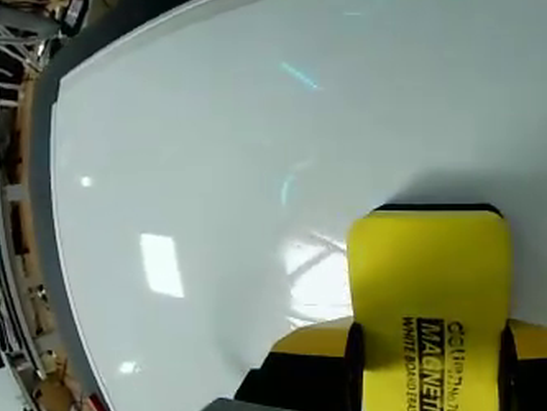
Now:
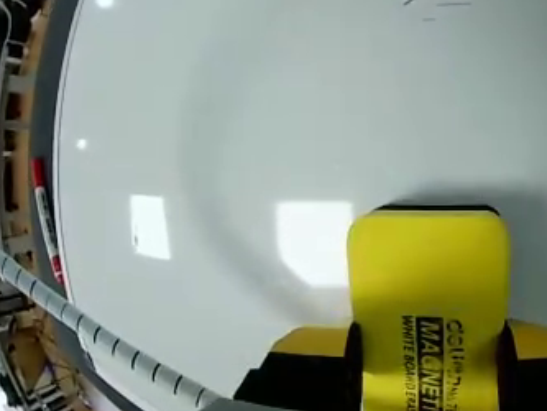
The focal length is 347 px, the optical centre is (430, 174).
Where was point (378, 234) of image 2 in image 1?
moved
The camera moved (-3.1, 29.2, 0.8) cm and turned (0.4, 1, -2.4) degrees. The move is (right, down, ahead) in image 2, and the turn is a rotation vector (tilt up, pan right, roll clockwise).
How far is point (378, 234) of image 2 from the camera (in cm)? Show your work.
Match in image 1: it moved, so can't triangulate
Depth ≈ 9.6 cm
